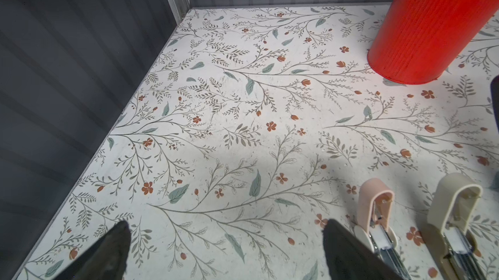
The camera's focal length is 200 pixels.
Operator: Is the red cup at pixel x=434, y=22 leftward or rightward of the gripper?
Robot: The answer is right.
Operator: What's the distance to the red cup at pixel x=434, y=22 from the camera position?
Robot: That's 239 mm.
